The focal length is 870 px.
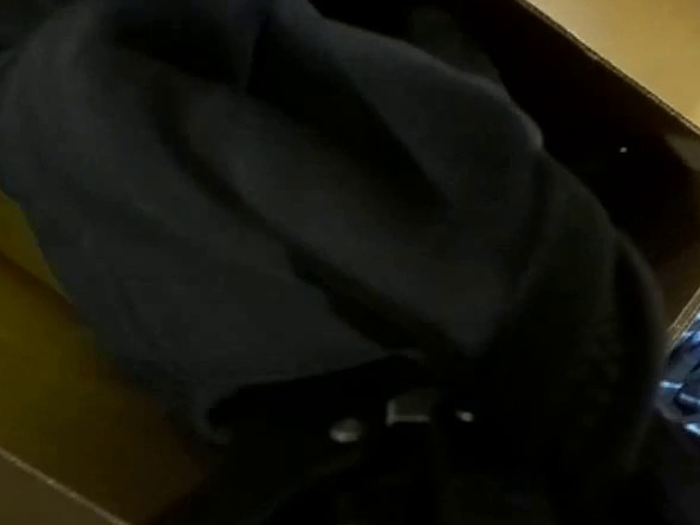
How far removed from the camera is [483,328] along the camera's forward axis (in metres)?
0.131

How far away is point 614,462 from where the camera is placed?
115mm

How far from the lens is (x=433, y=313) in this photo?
0.442 ft

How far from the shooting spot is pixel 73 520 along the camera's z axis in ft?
1.549

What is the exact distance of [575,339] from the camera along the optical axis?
12.7 cm

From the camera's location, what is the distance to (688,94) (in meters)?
0.697
